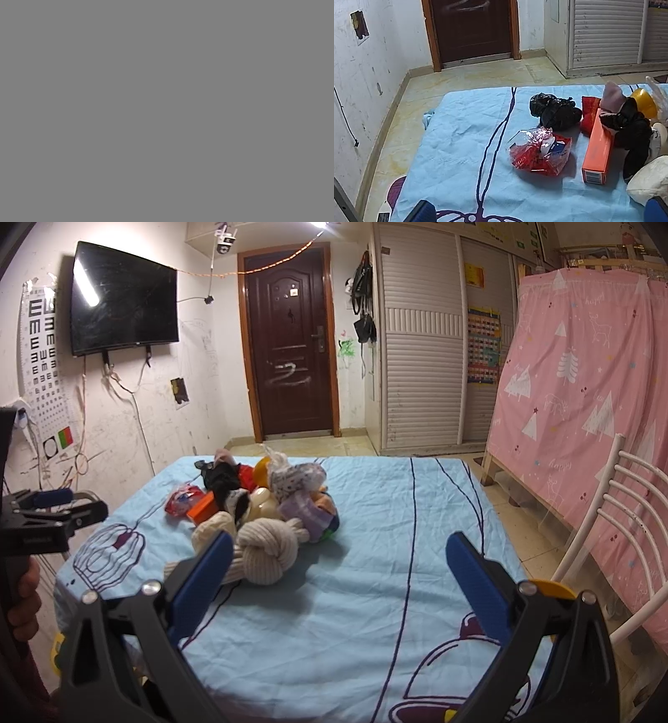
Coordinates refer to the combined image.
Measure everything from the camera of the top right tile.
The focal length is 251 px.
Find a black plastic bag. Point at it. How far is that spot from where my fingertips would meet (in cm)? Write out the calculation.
Where the fingertips would meet: pixel (537, 197), depth ≈ 13.1 cm
Black plastic bag: pixel (553, 108), depth ≈ 30.2 cm
Ahead = object depth - fingertip depth = 30.2 - 13.1 = 17.1 cm
Right of the fingertips ≈ 1.8 cm
Down from the fingertips ≈ -6.3 cm
Distance = √(ahead² + right² + down²) = √(17.1² + 1.8² + (-6.3)²) = 18.3 cm
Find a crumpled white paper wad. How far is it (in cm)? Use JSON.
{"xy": [657, 184], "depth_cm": 19.6}
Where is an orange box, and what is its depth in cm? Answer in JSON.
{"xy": [598, 153], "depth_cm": 25.1}
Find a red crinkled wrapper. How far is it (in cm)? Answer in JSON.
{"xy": [541, 153], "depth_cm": 25.5}
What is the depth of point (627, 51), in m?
2.111
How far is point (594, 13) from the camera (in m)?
1.820
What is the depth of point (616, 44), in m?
2.047
